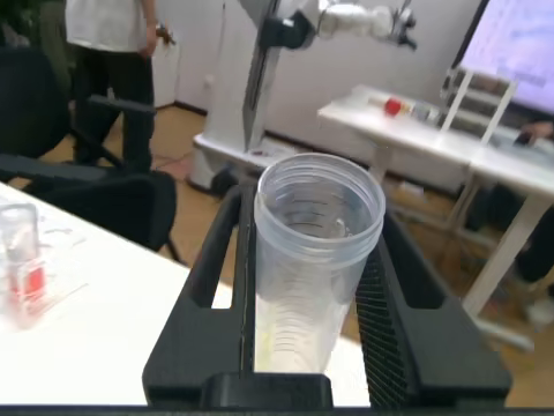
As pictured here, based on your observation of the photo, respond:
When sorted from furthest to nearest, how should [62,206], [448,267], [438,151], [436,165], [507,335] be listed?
[436,165], [448,267], [507,335], [438,151], [62,206]

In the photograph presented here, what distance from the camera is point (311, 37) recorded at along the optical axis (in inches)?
72.35

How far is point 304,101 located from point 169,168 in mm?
1376

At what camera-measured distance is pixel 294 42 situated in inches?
70.94

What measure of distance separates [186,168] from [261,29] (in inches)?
39.92

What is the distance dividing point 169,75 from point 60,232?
3154 millimetres

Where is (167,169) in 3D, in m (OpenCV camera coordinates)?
(-0.687, -0.244, 2.357)

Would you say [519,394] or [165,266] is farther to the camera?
[519,394]

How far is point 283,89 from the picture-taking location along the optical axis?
10.463 ft

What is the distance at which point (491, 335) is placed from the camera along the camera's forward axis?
5.349ft

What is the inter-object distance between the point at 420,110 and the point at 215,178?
3.732 feet

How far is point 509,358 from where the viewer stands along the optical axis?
5.051 ft

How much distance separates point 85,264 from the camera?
46.4 centimetres

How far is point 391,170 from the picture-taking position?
3.198 metres

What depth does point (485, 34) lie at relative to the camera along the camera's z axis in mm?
2290

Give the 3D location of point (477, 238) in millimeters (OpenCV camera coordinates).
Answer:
(1323, 202, 2476)

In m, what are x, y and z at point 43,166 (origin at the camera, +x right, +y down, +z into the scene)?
(-0.471, -0.083, 0.746)

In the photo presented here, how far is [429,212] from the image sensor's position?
2.706 metres

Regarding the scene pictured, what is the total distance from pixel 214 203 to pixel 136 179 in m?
1.362

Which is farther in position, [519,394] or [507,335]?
[507,335]

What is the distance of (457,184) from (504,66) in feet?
3.293

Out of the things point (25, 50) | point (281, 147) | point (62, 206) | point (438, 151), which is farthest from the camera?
point (281, 147)

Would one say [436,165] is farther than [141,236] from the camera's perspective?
Yes
